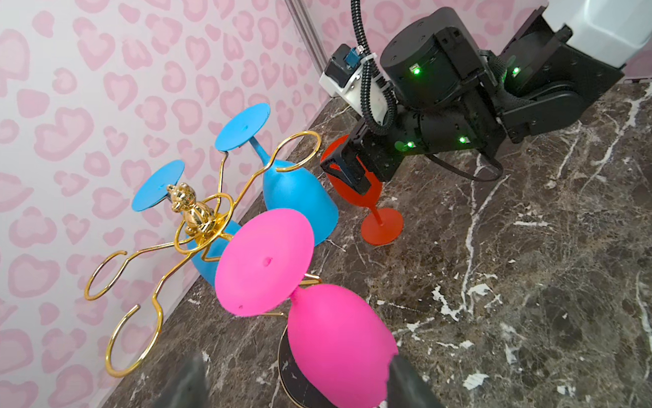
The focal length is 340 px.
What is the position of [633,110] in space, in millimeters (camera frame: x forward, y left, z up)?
(545, -457, 134)

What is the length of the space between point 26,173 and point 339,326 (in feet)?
1.876

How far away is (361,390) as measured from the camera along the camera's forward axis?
0.945ft

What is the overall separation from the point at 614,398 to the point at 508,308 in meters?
0.112

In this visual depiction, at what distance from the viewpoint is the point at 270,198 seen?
41.0 centimetres

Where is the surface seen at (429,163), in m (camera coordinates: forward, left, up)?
(0.647, -0.189, 0.073)

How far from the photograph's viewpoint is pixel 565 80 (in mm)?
276

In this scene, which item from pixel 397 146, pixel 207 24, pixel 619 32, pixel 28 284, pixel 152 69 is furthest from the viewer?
pixel 207 24

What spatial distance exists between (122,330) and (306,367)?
0.554 m

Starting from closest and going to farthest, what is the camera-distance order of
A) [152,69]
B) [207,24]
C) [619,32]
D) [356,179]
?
[619,32], [356,179], [152,69], [207,24]

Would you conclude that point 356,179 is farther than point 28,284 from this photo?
No

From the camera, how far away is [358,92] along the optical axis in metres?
0.376

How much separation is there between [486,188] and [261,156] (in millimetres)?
375

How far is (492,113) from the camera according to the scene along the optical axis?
322 millimetres

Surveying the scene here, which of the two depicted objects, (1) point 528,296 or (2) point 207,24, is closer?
(1) point 528,296

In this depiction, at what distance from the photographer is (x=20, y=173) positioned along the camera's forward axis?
49.8 centimetres

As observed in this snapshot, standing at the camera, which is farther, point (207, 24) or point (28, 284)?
point (207, 24)

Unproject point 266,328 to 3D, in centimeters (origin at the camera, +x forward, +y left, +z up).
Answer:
(57.3, 10.5, -19.5)

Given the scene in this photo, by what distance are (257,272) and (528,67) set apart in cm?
26.2

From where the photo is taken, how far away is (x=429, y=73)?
290 mm

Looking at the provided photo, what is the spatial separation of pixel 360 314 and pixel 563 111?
222 millimetres

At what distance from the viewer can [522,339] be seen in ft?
1.380

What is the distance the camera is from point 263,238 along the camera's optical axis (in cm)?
23.8
